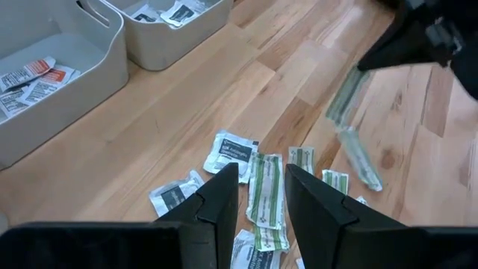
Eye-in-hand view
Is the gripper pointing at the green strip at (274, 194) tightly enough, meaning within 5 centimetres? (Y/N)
N
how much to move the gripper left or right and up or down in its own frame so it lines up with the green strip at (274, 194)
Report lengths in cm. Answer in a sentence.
Move the gripper 2.7 centimetres to the right and 9.5 centimetres down.
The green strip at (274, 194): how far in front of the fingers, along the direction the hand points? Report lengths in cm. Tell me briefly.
Still 13.2 centimetres.
